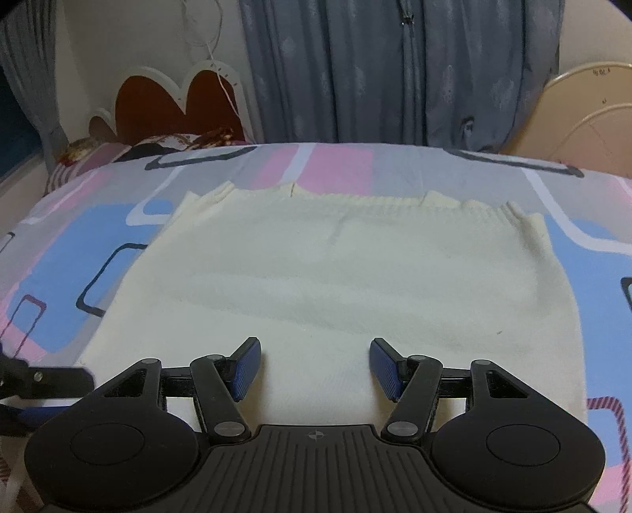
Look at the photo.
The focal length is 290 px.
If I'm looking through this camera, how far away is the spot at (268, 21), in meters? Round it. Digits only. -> 0.87
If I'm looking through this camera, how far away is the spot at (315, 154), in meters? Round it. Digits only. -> 0.40
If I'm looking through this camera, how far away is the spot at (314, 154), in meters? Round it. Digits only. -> 0.41
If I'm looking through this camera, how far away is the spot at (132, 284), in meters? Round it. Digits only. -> 0.25
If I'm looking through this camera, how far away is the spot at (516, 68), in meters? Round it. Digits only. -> 0.70
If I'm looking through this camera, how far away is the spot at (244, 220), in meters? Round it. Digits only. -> 0.30
